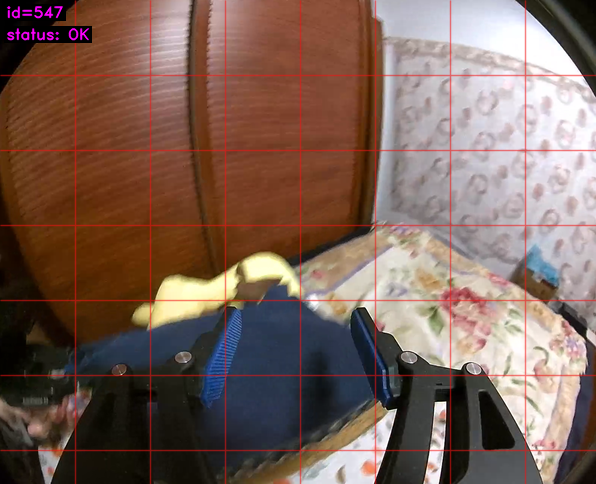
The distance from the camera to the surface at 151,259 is 69.2 cm.
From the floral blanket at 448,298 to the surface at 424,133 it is 125.9 cm.
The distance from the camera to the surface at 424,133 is 140.1 cm.
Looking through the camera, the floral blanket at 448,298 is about 71.0 cm away.
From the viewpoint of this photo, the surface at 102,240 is 55.6 cm away.
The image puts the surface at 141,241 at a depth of 65.1 cm.
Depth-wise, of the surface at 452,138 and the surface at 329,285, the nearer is the surface at 329,285.
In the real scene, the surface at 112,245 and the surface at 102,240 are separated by 4.2 cm, point to point.
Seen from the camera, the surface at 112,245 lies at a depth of 58.4 cm.
